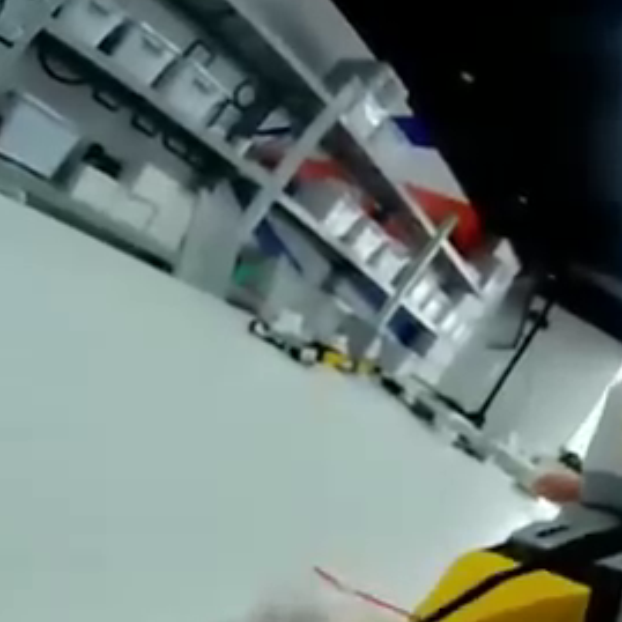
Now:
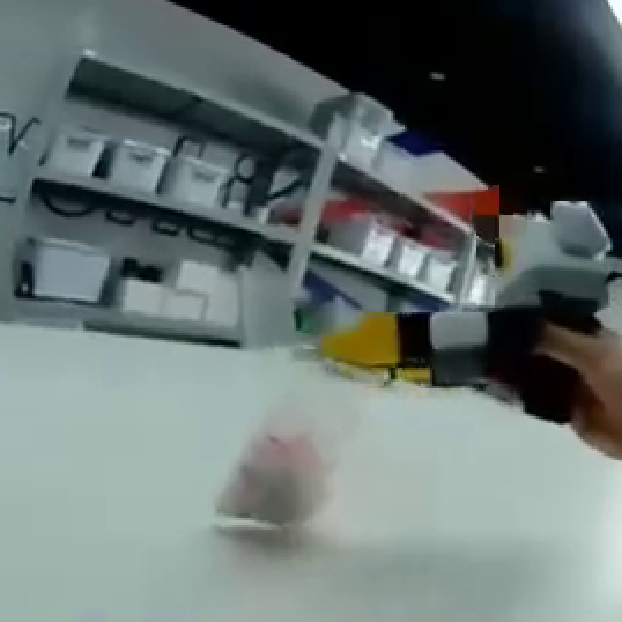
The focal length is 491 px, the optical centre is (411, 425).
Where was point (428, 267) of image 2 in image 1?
[382, 255]
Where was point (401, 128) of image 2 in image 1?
[409, 112]
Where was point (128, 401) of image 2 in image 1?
[25, 302]
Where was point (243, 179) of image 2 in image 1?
[239, 105]
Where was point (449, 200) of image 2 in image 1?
[426, 198]
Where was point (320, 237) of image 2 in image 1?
[289, 188]
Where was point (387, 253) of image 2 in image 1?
[347, 228]
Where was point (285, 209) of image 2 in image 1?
[267, 149]
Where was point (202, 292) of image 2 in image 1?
[154, 203]
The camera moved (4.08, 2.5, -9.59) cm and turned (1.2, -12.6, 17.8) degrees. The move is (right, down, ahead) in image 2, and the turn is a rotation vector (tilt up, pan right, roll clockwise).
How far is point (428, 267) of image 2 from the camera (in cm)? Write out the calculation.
In image 1: (382, 255)
Lens distortion: too large to triangulate
Depth by eye ≈ 322.1 cm
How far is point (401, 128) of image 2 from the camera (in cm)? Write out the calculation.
In image 1: (409, 112)
Lens distortion: too large to triangulate
Depth by eye ≈ 326.9 cm
